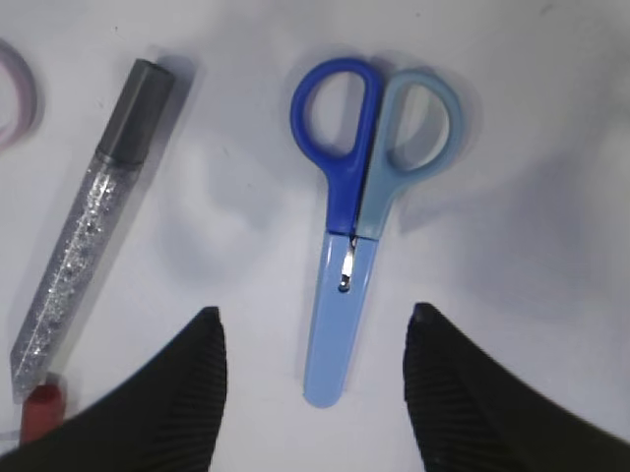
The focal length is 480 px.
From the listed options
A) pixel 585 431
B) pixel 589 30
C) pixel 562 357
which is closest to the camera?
pixel 585 431

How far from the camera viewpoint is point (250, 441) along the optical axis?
18.9 cm

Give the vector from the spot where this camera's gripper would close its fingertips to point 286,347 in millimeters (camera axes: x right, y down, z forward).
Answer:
(-10, 22, 56)

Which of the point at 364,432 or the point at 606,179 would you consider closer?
the point at 606,179

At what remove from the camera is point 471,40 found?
0.479 feet

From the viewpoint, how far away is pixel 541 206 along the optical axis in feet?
0.521

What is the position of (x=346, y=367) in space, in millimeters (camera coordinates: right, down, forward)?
(11, 54, 173)

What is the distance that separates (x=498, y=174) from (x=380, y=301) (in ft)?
0.191

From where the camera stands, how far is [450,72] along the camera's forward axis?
148 millimetres

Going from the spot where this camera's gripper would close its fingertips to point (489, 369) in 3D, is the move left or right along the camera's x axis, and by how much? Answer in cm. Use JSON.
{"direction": "right", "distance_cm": 3.2}

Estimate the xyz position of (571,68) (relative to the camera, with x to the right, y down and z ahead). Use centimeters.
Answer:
(7.7, -4.5, 14.7)

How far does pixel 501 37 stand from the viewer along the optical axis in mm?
145

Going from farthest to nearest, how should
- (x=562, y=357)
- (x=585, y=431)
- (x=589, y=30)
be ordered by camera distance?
(x=562, y=357) → (x=589, y=30) → (x=585, y=431)

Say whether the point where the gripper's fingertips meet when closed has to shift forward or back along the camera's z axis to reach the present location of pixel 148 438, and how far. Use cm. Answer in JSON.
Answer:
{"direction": "back", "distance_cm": 5.3}

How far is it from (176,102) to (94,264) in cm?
6.2

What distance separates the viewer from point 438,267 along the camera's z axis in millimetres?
166

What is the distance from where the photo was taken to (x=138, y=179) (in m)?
0.162

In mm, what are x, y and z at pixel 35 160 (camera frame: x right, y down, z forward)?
(-93, -19, 162)

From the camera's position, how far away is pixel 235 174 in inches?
6.31

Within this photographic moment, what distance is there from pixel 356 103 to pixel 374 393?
0.106 metres

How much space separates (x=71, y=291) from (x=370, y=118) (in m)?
0.114

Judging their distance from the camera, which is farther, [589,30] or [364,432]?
[364,432]

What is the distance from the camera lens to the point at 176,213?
0.542 feet

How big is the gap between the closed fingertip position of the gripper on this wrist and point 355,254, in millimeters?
43

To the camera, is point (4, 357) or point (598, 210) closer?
point (598, 210)

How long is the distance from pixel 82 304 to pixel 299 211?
0.286 feet

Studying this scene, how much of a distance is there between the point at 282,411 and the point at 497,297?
90mm
